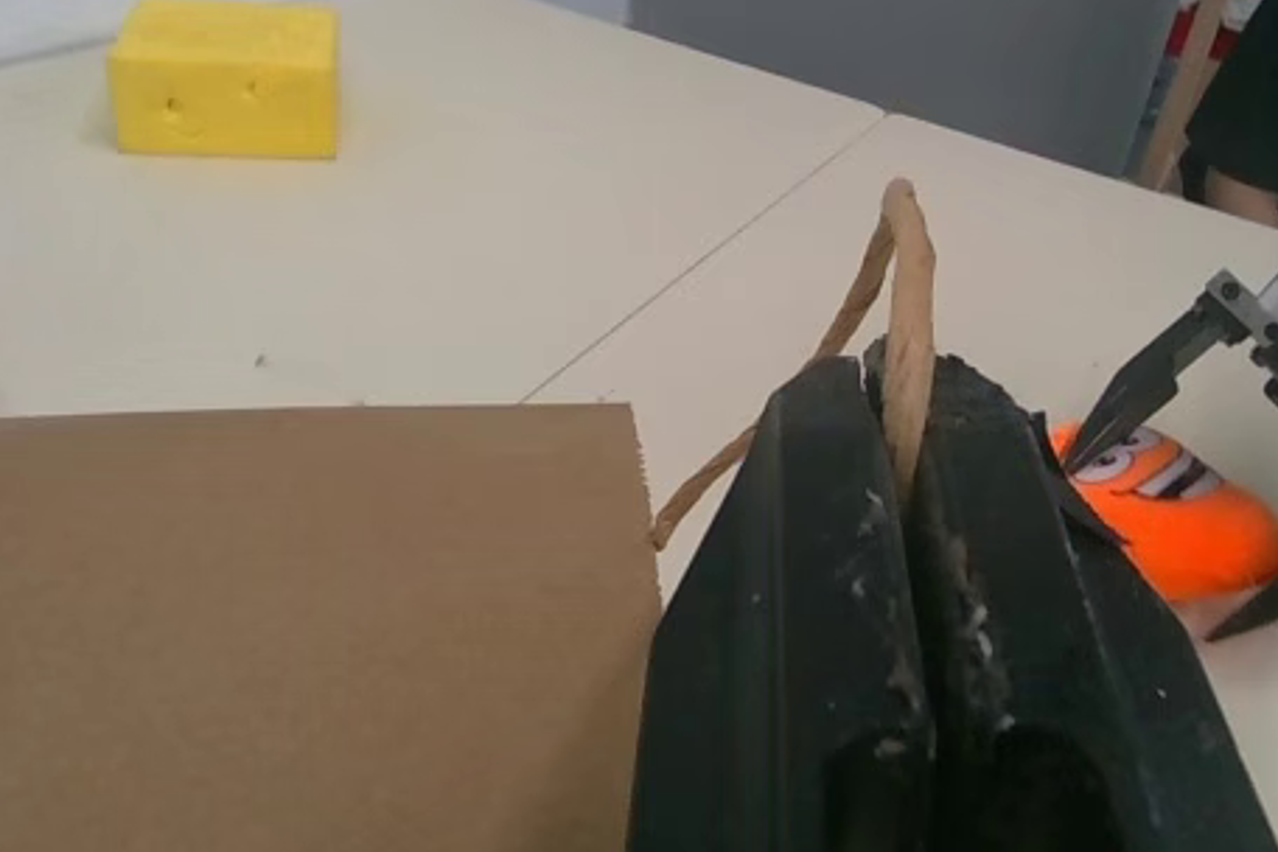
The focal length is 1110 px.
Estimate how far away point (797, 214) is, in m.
0.565
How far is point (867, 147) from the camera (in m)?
0.657
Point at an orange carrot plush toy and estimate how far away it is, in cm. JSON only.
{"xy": [1203, 539], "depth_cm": 34.9}
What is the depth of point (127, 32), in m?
0.497
